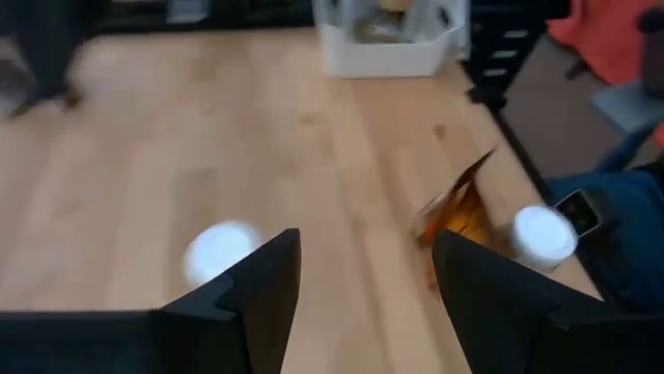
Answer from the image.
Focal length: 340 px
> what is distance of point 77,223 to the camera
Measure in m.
0.336 m
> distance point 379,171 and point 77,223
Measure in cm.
32.4 cm
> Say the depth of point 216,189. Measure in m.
0.370 m
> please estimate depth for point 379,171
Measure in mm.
400 mm
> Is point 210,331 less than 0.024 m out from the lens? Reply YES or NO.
NO
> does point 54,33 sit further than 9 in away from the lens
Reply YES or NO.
NO
